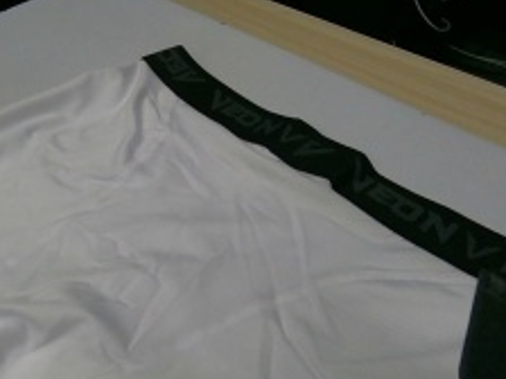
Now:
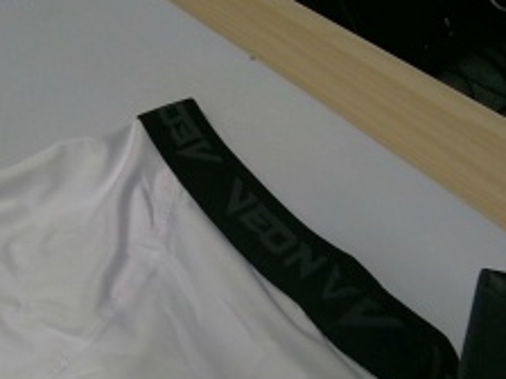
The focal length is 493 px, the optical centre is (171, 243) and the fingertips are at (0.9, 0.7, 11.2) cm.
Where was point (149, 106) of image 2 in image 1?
[149, 51]
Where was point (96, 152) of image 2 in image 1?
[114, 78]
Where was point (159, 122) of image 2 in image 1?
[158, 61]
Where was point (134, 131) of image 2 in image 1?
[140, 67]
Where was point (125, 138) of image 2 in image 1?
[134, 71]
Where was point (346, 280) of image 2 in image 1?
[296, 131]
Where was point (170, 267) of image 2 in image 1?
[174, 139]
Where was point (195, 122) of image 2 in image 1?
[184, 60]
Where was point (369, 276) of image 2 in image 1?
[312, 129]
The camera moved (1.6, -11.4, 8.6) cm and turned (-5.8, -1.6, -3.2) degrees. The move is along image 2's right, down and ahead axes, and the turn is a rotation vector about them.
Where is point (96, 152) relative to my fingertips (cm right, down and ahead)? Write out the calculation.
Same point in image 1: (114, 78)
Lens distortion: small
With the camera's turn undone = (114, 78) rotated by (5.8, 1.6, 3.2) degrees = (137, 18)
Disparity in y = 18 − 152 = -134 px
Pixels from centre = 18 − 243 = -225 px
Depth = (focal length × move down − pixels from centre × move ahead) ÷ disparity = (493 × (-11.4) − (-225) × 8.6) ÷ (-134) = (-5620.2 − (-1935)) ÷ (-134) = -3685.2 ÷ (-134) = 27.5 cm
Right of the camera = (x − centre x) × depth ÷ focal length = (96 − 171) × 27.5 ÷ 493 = -4.2 cm
Down from the camera = (y − centre y) × depth ÷ focal length = (152 − 243) × 27.5 ÷ 493 = -5.1 cm
Offset = (right, down, depth) − fingertips = (-4.2, -5.1, 27.5) − (0.9, 0.7, 11.2) = (-5.1, -5.8, 16.3) cm
If I closed now, would that point be between the fingertips? no
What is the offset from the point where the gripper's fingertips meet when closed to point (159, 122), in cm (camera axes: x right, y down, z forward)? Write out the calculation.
Same point in image 1: (158, 61)
Lens distortion: small
With the camera's turn undone = (158, 61) rotated by (5.8, 1.6, 3.2) degrees = (184, 2)
Disparity in y = 2 − 122 = -120 px
Pixels from centre = 2 − 243 = -241 px
Depth = (focal length × move down − pixels from centre × move ahead) ÷ disparity = (493 × (-11.4) − (-241) × 8.6) ÷ (-120) = (-5620.2 − (-2072.6)) ÷ (-120) = -3547.6 ÷ (-120) = 29.6 cm
Right of the camera = (x − centre x) × depth ÷ focal length = (159 − 171) × 29.6 ÷ 493 = -0.7 cm
Down from the camera = (y − centre y) × depth ÷ focal length = (122 − 243) × 29.6 ÷ 493 = -7.3 cm
Offset = (right, down, depth) − fingertips = (-0.7, -7.3, 29.6) − (0.9, 0.7, 11.2) = (-1.6, -8.0, 18.4) cm
If I closed now, would that point be between the fingertips? no
